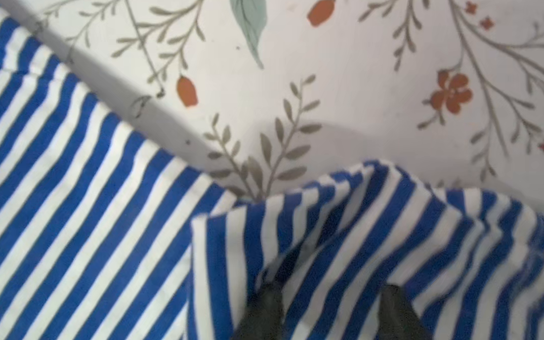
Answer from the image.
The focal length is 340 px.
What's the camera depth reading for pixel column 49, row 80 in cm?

About 12.3 cm.

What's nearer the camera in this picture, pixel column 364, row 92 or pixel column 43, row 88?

Pixel column 364, row 92.

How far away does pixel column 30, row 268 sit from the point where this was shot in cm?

About 12.6 cm.

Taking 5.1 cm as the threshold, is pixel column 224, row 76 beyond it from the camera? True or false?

True.

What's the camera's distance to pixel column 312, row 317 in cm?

About 10.5 cm.

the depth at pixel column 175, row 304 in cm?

About 11.4 cm.

